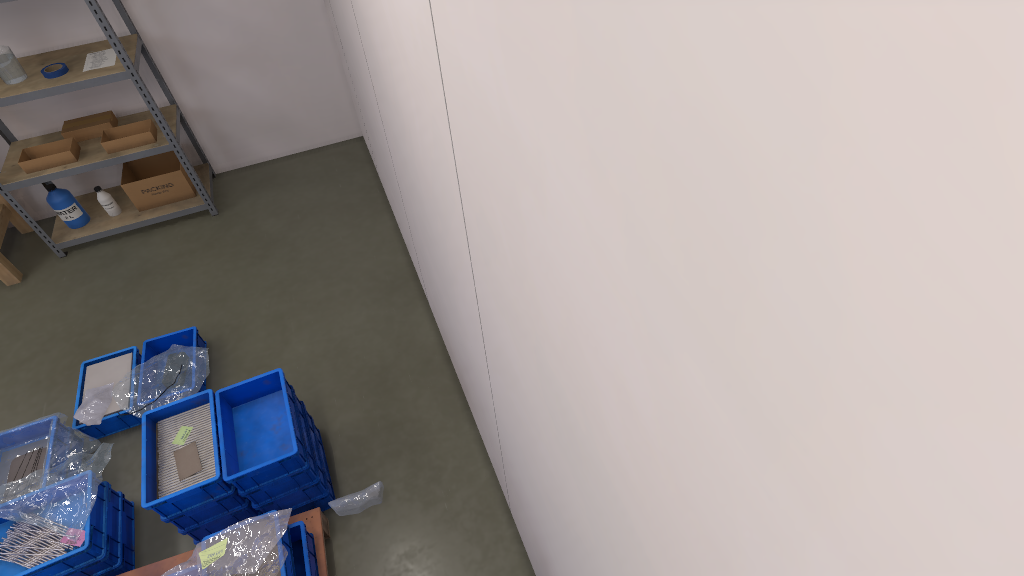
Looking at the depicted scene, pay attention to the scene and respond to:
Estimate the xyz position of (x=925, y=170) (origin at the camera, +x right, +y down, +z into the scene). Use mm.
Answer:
(138, -39, 191)

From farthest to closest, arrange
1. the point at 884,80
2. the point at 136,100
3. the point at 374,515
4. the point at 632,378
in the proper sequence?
1. the point at 136,100
2. the point at 374,515
3. the point at 632,378
4. the point at 884,80

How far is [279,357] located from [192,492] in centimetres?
97.4

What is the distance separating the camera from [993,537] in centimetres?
21.1

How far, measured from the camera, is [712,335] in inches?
14.00

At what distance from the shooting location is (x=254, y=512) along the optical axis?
6.933ft

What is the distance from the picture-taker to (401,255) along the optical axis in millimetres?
3199

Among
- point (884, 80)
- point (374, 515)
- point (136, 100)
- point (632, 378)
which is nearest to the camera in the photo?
point (884, 80)

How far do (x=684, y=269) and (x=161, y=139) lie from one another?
3566 mm

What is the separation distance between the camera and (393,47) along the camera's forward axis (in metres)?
1.26

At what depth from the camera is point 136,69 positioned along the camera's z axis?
2.86 meters

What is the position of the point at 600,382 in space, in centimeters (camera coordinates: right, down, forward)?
(9.4, 10.0, 60.4)

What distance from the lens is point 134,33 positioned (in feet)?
10.17

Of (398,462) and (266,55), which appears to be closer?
(398,462)

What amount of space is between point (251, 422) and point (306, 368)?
0.60m

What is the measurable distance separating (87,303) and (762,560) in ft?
12.01

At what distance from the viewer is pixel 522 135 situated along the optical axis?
59.0cm

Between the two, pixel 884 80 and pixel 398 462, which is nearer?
pixel 884 80

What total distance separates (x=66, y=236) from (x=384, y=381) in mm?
2227

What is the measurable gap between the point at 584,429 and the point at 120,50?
3113 millimetres

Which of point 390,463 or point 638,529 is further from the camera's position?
point 390,463

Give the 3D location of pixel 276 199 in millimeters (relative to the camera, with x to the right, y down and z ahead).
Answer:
(-1481, -557, 3597)

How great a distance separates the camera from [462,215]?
1100 mm
